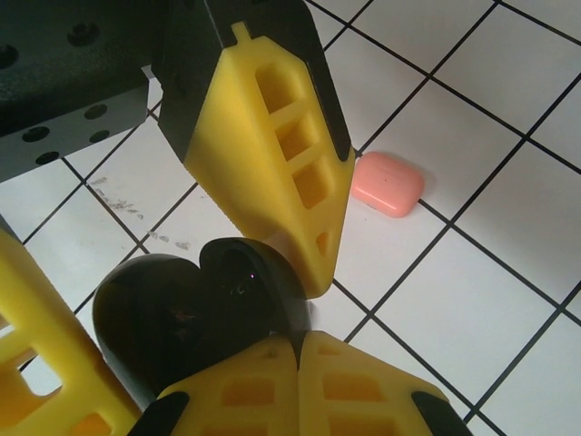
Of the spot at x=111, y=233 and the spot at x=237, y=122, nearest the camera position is the spot at x=237, y=122.
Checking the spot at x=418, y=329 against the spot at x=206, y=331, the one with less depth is the spot at x=206, y=331.
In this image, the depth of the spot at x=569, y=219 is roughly 28.2 centimetres.
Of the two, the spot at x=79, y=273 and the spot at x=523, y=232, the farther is the spot at x=79, y=273.
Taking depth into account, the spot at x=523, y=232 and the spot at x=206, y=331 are 28.9 centimetres apart.
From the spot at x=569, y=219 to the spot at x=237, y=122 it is 30.9 centimetres.
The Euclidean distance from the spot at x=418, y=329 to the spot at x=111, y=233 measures 29.6 centimetres.
